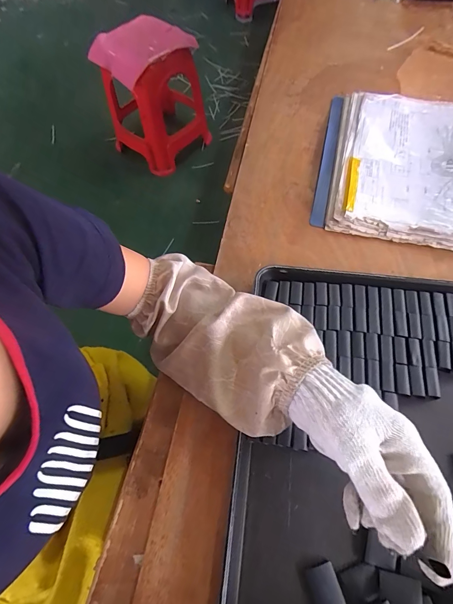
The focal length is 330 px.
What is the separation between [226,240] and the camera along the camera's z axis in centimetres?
46.6

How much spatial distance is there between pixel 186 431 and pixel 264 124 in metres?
0.516

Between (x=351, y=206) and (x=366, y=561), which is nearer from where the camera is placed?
(x=366, y=561)

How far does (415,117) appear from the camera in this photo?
1.836 feet

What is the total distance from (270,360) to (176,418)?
6.19 inches

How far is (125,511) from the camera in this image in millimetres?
334

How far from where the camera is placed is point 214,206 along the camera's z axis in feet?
4.808

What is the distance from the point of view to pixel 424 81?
64.8cm

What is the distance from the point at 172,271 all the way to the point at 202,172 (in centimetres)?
138.6

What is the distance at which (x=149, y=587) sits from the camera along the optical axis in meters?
0.295

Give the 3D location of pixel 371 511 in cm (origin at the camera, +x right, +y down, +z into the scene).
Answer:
(9.6, 13.9, 21.8)

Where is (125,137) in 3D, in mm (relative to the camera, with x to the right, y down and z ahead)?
(-462, -753, 1514)

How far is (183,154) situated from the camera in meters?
1.647

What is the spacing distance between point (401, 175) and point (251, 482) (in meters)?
0.472

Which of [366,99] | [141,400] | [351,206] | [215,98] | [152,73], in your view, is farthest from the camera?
[215,98]

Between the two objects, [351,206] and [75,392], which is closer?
[75,392]

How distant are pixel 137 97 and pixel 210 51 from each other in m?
1.182

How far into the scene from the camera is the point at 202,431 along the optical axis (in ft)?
1.187

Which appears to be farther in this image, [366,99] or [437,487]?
[366,99]

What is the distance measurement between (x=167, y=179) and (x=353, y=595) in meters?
1.620

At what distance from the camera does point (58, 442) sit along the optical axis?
0.287 metres

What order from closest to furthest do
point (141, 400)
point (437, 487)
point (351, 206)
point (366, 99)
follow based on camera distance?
point (437, 487) < point (351, 206) < point (141, 400) < point (366, 99)

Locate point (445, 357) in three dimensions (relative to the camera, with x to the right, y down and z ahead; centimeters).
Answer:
(24.0, 6.0, 36.2)
